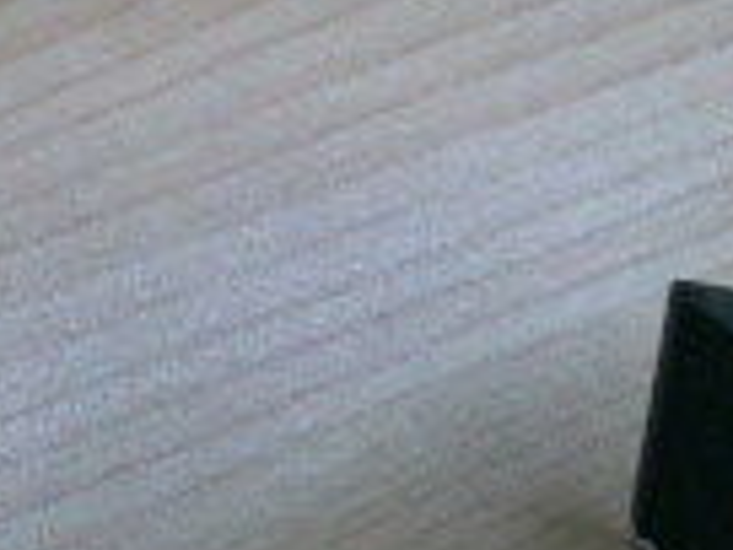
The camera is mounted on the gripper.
Depth reading at point (x=466, y=380) in mm? Answer in a sentence.
=> Judging by eye, point (x=466, y=380) is 116 mm from the camera.
Depth reading at point (x=72, y=353) in mm? Answer in a sentence.
=> Judging by eye, point (x=72, y=353) is 107 mm from the camera.
Depth reading at point (x=379, y=320) in mm? Answer in a sentence.
=> Judging by eye, point (x=379, y=320) is 117 mm from the camera.
Depth reading at point (x=266, y=455) in mm? Answer in a sentence.
=> Judging by eye, point (x=266, y=455) is 107 mm from the camera.
Depth reading at point (x=503, y=315) in mm? Answer in a sentence.
=> Judging by eye, point (x=503, y=315) is 121 mm from the camera.
Depth reading at point (x=83, y=342) in mm? Answer in a sentence.
=> Judging by eye, point (x=83, y=342) is 108 mm from the camera.
How far does point (x=29, y=2) lie from the point of view of this shot in mm? Answer in a sentence.
=> Along the camera's viewing axis, point (x=29, y=2) is 126 mm out.
